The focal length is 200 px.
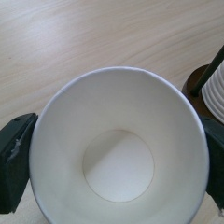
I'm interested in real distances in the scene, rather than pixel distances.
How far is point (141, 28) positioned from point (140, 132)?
0.204 meters

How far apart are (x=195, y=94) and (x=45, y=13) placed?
21.4 cm

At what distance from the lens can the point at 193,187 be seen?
0.080 metres

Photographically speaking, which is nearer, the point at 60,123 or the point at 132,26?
the point at 60,123

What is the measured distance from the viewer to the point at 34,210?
0.138 metres

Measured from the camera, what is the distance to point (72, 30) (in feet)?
0.827

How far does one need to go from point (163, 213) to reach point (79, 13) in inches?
10.54

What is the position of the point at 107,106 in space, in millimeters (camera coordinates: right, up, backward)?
(-2, 3, -101)

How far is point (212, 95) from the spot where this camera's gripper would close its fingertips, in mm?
119

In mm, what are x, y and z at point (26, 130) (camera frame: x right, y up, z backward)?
(-34, -7, -78)

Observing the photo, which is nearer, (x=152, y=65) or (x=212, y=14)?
(x=152, y=65)

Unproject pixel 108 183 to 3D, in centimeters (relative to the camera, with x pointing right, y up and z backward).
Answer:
(-0.2, -3.7, -10.5)

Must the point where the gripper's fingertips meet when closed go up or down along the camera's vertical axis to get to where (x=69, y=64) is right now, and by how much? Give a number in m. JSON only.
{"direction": "up", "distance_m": 0.059}

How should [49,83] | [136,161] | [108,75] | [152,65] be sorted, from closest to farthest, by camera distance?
[108,75]
[136,161]
[49,83]
[152,65]

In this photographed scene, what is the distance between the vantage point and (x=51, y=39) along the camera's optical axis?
23.7 cm

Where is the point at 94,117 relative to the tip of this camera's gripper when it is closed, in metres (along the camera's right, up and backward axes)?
(-0.006, 0.004, 0.010)

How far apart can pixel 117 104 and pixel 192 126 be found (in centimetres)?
3.4

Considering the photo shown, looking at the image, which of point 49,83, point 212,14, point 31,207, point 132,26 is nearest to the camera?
point 31,207

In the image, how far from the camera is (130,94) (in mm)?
96

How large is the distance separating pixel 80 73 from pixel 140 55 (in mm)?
77

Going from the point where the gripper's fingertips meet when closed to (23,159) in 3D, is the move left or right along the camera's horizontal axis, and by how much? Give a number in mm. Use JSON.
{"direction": "left", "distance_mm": 31}

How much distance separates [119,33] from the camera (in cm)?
26.2

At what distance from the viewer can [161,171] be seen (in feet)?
0.327

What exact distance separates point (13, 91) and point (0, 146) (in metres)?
0.141

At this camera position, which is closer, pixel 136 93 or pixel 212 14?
pixel 136 93

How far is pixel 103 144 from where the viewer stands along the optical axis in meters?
0.115

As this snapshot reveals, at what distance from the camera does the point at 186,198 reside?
8.0cm
